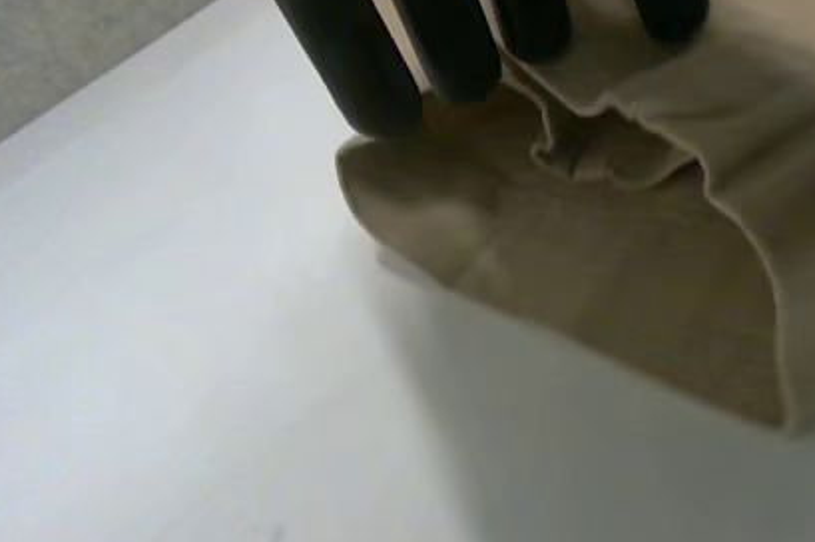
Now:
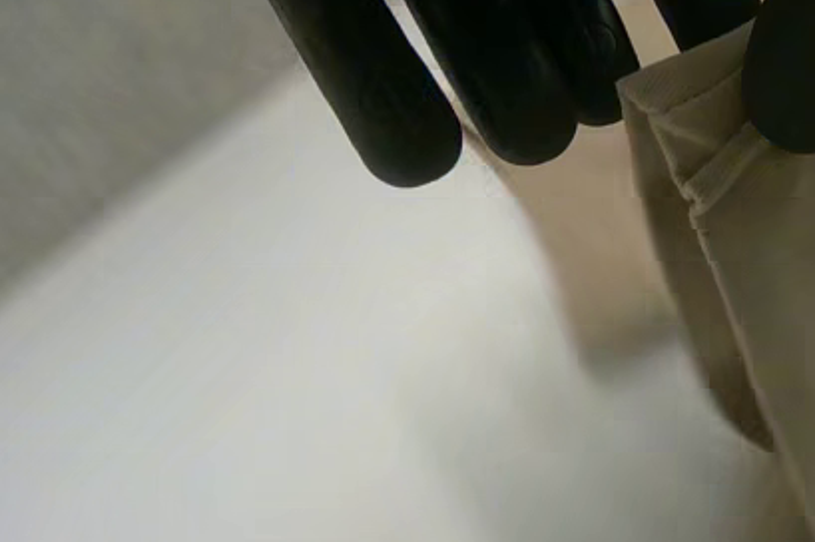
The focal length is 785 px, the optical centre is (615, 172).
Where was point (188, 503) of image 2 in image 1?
[28, 382]
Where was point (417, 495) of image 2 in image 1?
[316, 383]
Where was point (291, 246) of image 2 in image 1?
[248, 88]
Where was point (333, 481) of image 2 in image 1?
[209, 359]
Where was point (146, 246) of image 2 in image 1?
[103, 105]
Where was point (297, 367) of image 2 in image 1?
[211, 217]
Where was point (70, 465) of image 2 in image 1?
out of view
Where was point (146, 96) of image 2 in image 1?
out of view
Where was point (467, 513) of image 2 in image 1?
[383, 413]
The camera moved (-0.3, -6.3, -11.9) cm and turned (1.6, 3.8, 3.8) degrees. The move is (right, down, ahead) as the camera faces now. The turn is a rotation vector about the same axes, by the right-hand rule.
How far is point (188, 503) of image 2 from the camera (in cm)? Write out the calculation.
In image 1: (28, 382)
Lens distortion: too large to triangulate
Depth ≈ 34.6 cm
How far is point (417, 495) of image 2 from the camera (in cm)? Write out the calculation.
In image 1: (316, 383)
Lens distortion: small
Without the rotation = (316, 383) rotated by (-1.6, -3.8, -3.8) degrees = (268, 435)
Disparity in x = 268 - 417 = -149 px
Pixels from centre = 268 - 615 = -347 px
Depth = (focal length * move right - pixels from centre * move ahead) / disparity = (785 * (-0.3) - (-347) * (-11.9)) / (-149) = (-235.5 - 4129.3) / (-149) = -4364.8 / (-149) = 29.3 cm
